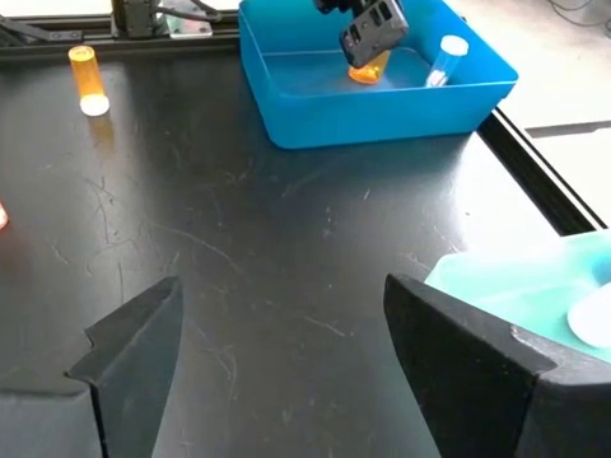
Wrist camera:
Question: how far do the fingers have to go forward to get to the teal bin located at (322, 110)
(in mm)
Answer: 288 millimeters.

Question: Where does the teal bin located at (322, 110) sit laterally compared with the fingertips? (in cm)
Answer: 5.2 centimeters to the right.

